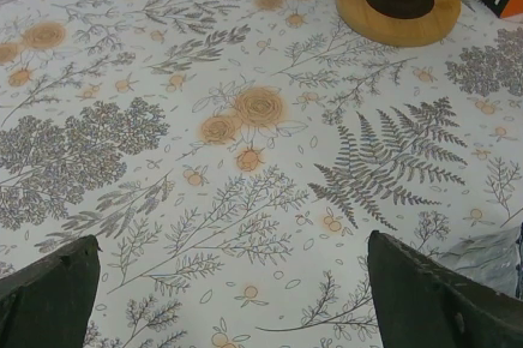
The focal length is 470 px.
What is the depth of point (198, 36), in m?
0.44
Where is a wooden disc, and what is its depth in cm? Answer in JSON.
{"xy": [390, 30], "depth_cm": 43.5}
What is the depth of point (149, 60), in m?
0.43
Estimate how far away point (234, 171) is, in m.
0.36
